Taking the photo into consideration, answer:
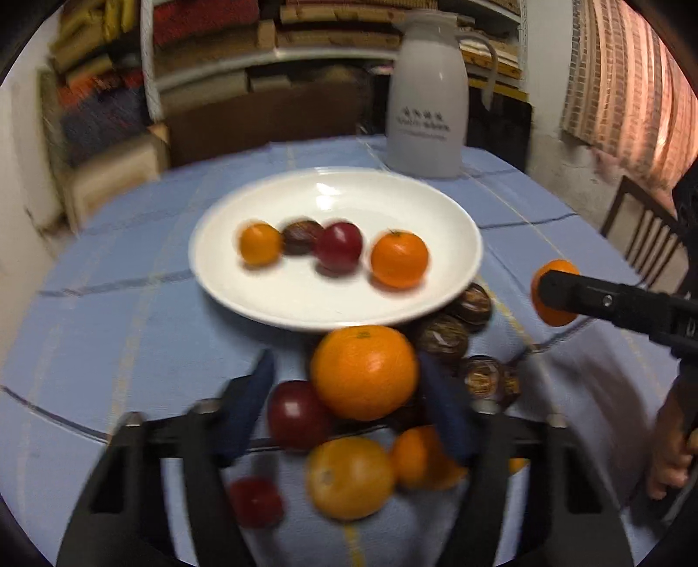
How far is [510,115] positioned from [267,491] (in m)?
1.82

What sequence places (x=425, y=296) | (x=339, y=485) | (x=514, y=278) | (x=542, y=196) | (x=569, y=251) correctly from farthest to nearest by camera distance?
(x=542, y=196), (x=569, y=251), (x=514, y=278), (x=425, y=296), (x=339, y=485)

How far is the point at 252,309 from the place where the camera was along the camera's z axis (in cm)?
15.5

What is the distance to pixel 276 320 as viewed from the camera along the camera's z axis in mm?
145

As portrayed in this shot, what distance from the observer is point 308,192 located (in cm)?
31.6

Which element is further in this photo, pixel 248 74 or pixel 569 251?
pixel 248 74

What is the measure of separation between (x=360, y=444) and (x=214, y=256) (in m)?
0.19

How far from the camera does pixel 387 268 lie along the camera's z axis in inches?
7.28

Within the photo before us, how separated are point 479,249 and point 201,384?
9.04 inches

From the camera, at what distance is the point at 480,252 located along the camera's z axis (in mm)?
192

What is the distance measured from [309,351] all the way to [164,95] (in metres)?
1.28

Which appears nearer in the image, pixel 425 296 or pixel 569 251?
pixel 425 296

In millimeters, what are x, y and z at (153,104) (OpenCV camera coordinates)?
(-824, -785, 724)

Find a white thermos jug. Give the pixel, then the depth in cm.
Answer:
[430, 109], 32.5 cm

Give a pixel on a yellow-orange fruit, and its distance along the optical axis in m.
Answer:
(349, 478), 0.089 m

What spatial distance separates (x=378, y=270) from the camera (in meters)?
0.19

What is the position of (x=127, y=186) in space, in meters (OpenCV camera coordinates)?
(-0.953, -0.442, 0.818)

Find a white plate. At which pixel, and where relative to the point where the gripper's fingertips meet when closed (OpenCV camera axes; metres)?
[436, 301], offset (0.055, -0.026, 0.024)

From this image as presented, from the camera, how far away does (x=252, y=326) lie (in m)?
0.19

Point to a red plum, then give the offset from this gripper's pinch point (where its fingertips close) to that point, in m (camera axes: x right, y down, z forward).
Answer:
(297,415), offset (-0.022, 0.025, -0.017)

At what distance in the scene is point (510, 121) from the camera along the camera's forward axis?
1.15 metres
